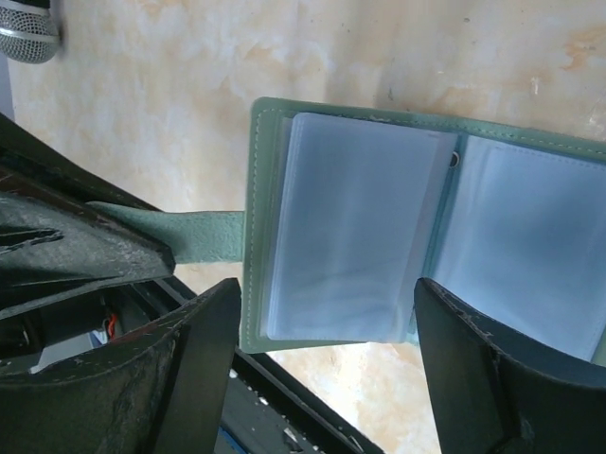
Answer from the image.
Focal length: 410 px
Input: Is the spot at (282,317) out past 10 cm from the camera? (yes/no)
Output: Yes
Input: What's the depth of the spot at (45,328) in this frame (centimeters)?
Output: 37.4
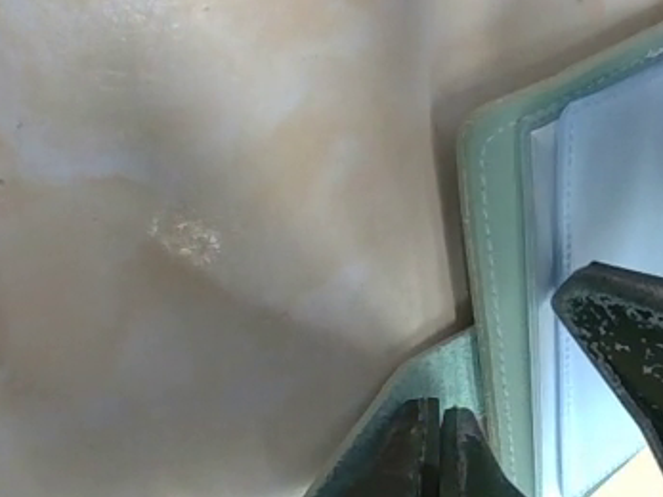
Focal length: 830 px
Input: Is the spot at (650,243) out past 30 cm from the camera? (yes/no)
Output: No
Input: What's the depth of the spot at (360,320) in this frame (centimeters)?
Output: 13.4
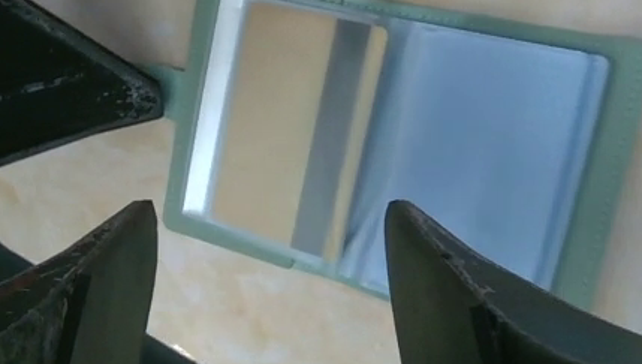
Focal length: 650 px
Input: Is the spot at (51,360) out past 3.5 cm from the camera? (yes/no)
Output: Yes
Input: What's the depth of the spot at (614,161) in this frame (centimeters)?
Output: 20.6
